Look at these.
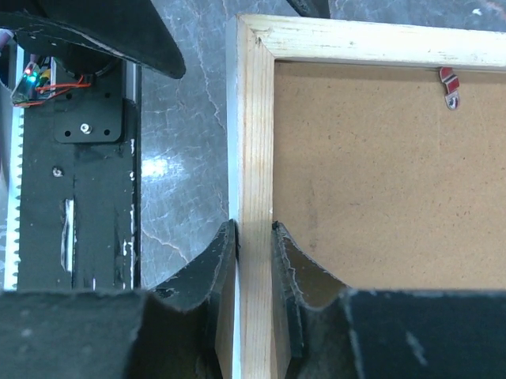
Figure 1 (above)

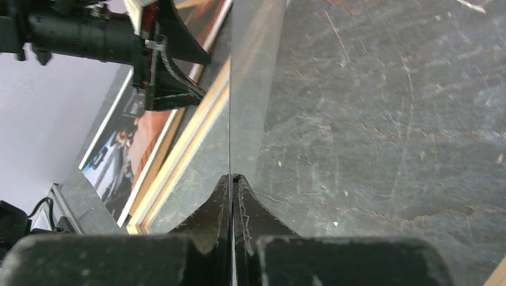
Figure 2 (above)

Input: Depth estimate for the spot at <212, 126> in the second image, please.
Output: Approximately 38.3 cm.
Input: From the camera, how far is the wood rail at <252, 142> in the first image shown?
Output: 13.3 cm from the camera.
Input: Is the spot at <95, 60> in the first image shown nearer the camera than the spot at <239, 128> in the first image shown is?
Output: no
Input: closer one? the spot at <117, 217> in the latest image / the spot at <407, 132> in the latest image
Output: The spot at <407, 132> in the latest image is closest.
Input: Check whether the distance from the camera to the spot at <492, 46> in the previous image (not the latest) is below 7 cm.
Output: no
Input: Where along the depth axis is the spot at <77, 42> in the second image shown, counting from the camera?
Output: Estimated at 31.6 cm.
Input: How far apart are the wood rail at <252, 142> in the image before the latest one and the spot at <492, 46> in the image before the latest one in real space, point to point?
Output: It comes to 11.8 cm.
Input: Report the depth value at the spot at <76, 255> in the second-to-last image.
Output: Close to 34.6 cm.
